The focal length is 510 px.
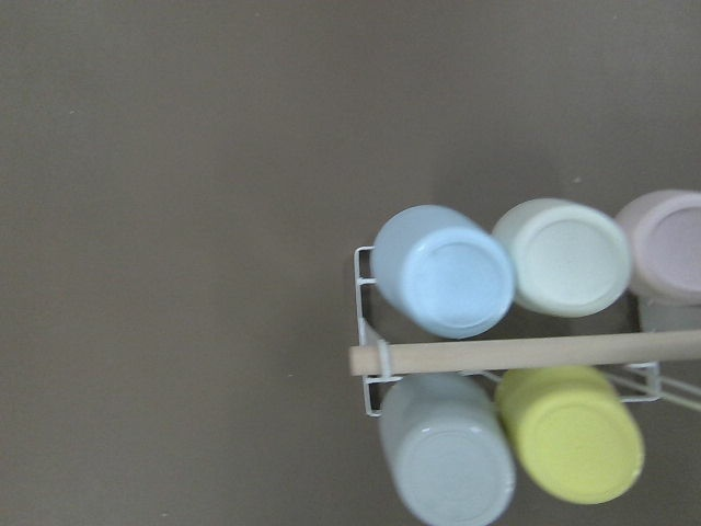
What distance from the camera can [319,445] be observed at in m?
0.41

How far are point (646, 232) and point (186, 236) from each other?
327 millimetres

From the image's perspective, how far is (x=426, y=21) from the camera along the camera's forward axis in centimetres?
43.3

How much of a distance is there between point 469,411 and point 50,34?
44.0 cm

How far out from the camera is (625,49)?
436 millimetres

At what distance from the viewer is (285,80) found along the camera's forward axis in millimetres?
426

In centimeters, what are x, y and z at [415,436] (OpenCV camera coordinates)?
(3.3, 8.7, 25.9)

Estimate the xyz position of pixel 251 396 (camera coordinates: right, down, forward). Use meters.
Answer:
(-0.080, 0.104, 0.409)

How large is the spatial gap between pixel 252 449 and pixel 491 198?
0.925 feet

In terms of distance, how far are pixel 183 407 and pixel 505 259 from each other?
11.06 inches

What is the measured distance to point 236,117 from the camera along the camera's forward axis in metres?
0.42

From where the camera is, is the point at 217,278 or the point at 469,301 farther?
the point at 217,278

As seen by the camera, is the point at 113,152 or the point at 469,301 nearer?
the point at 469,301

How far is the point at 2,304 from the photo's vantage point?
1.335 feet

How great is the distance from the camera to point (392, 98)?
16.83 inches

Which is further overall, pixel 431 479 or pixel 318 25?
pixel 318 25

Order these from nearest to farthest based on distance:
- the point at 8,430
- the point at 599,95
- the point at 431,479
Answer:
the point at 431,479, the point at 8,430, the point at 599,95

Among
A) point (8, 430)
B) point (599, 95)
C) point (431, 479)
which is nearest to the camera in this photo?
point (431, 479)

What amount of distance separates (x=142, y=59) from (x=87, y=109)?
6.1 centimetres

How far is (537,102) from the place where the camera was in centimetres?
43.1

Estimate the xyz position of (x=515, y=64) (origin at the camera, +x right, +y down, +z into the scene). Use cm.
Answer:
(13.9, -17.1, 43.2)

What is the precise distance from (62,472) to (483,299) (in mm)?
357

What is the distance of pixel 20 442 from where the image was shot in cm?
40.1
